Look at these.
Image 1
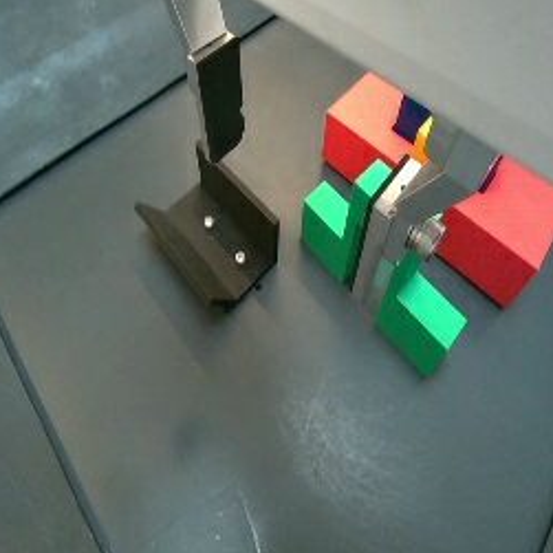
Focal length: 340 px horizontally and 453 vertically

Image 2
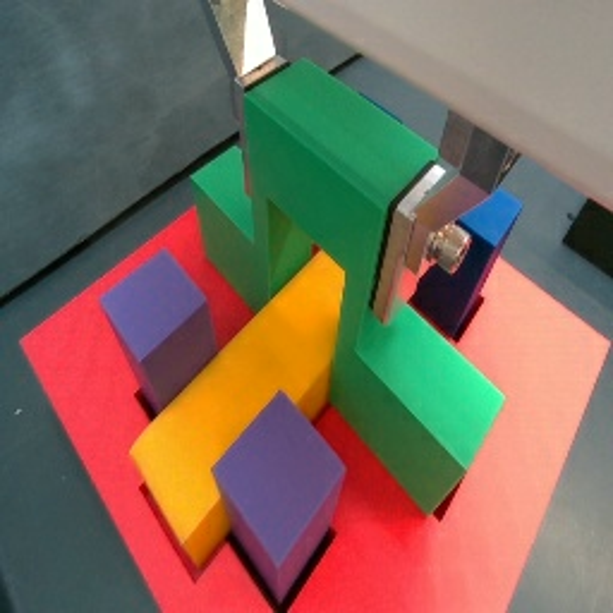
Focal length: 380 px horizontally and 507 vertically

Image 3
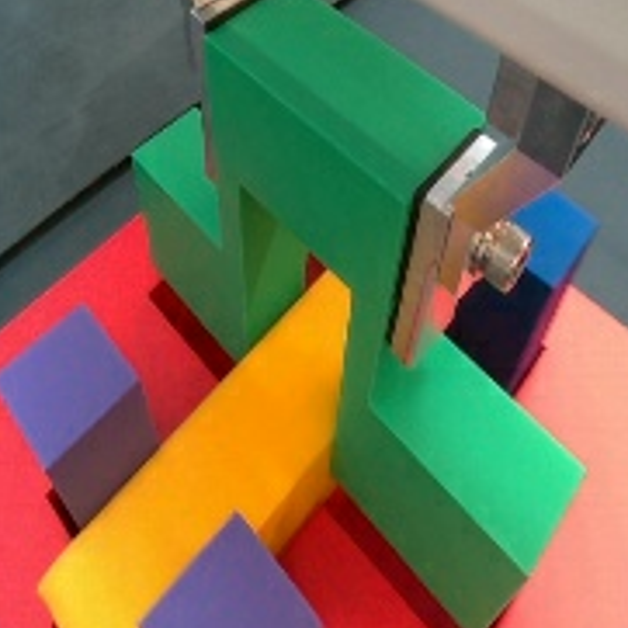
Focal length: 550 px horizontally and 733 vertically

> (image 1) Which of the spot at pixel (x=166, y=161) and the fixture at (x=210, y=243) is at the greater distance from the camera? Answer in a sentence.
The spot at pixel (x=166, y=161) is more distant.
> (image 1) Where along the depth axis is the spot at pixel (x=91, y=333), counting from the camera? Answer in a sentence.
Its depth is about 319mm.
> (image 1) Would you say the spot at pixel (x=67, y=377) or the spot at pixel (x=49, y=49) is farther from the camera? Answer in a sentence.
The spot at pixel (x=49, y=49) lies farther out.
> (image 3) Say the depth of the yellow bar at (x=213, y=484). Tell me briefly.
Looks like 164mm.
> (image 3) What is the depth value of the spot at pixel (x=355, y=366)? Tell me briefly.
Depth: 144mm.
